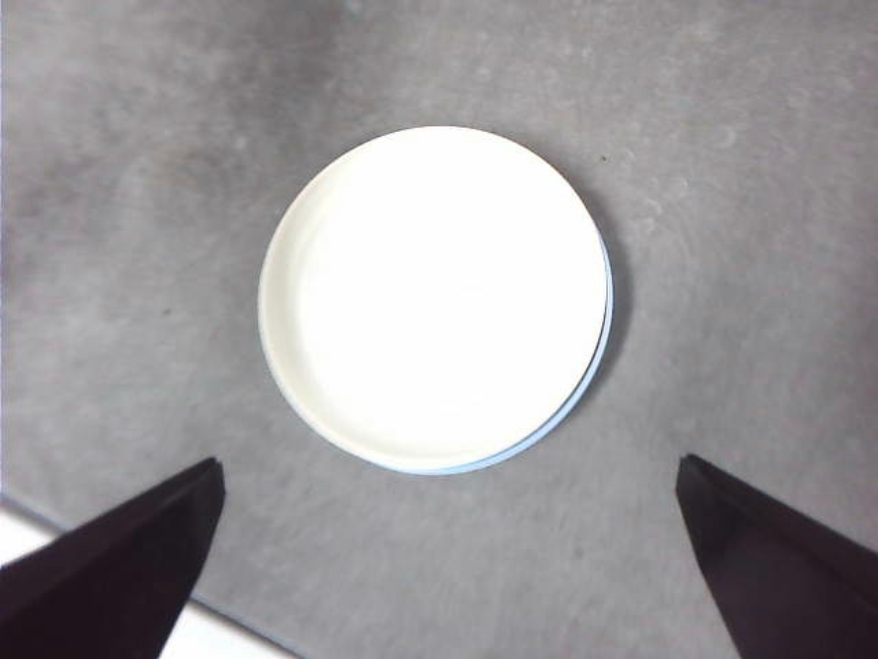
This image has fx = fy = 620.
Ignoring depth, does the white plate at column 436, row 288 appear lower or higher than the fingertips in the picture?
higher
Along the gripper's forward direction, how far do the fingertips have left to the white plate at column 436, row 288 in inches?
10.6
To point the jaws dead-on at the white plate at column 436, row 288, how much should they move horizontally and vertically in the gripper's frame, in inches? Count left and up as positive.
[0.3, -1.8]
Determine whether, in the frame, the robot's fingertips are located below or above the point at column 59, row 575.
above
